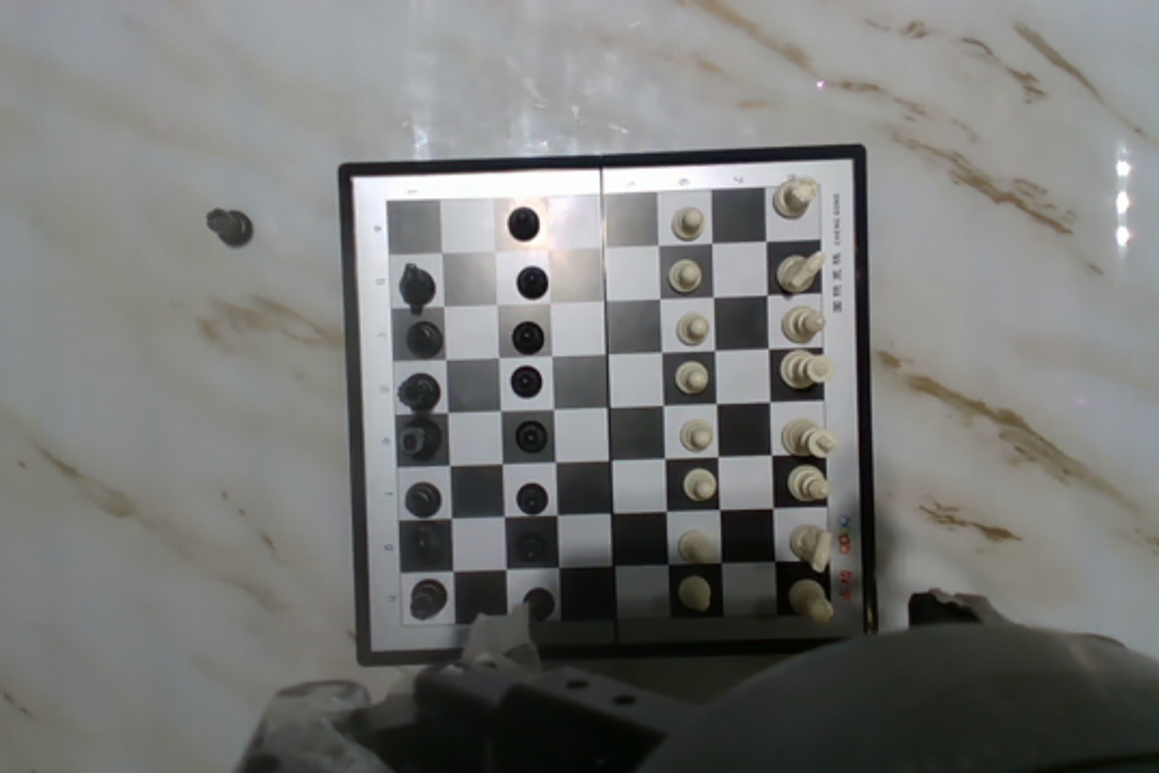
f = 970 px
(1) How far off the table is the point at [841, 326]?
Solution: 15 mm
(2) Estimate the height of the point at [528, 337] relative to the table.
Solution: 17 mm
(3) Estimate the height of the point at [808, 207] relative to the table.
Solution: 17 mm
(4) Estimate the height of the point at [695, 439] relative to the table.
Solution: 18 mm
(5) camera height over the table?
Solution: 427 mm
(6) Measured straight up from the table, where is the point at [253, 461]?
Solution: 0 mm
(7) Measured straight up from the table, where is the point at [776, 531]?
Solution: 18 mm
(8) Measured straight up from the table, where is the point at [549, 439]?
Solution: 16 mm
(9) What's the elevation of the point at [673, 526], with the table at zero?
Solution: 17 mm
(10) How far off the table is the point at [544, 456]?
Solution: 16 mm
